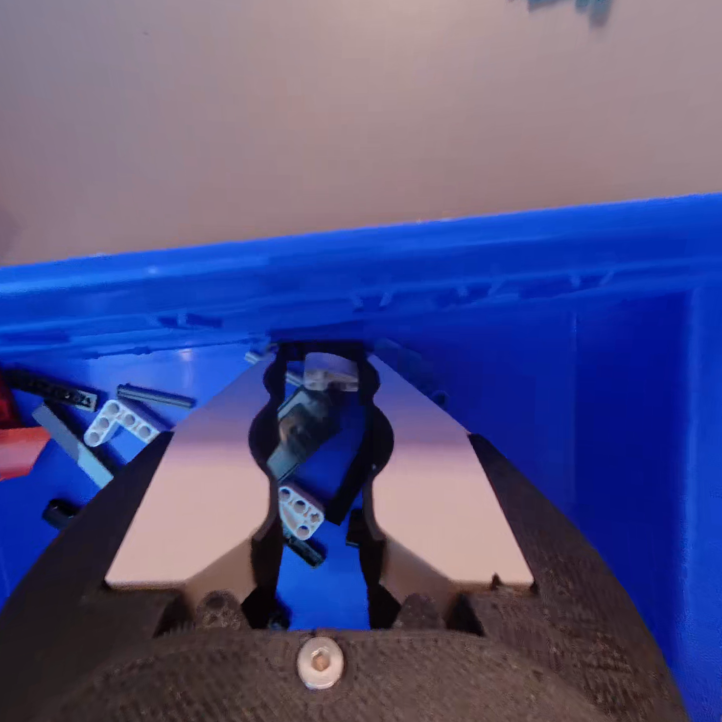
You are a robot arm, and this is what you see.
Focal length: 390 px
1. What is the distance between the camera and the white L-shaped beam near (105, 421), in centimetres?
around 15.7cm
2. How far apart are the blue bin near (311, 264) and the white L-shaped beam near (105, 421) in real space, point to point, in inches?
around 5.6in
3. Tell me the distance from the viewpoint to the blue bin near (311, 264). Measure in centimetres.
around 6.5cm
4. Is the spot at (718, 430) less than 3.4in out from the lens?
no
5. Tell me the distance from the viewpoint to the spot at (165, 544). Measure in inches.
around 2.5in
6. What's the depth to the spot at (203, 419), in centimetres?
around 9.4cm
